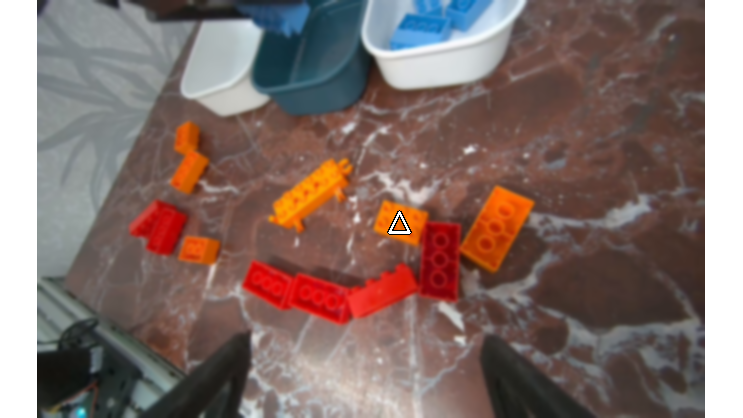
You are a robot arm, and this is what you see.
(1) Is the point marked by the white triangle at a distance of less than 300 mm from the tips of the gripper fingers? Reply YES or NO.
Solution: YES.
